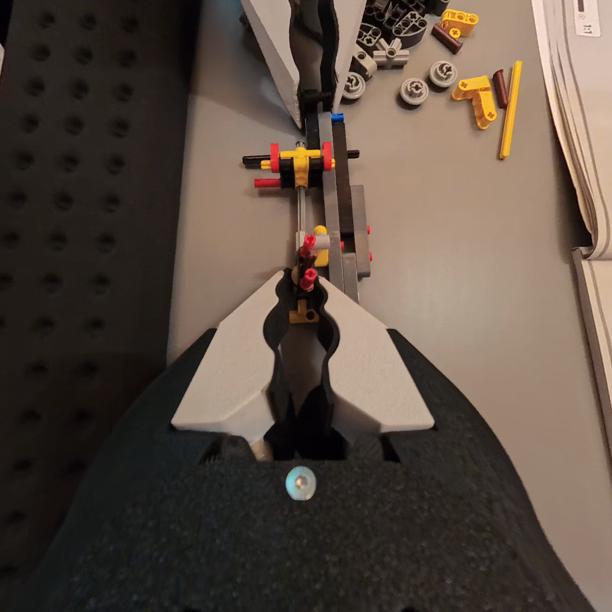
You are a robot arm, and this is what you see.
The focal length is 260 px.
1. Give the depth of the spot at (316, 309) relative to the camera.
around 128 mm
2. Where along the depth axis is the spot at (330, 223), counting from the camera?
around 148 mm
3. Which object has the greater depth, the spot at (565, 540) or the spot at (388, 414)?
the spot at (565, 540)
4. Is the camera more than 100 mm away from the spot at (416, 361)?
no
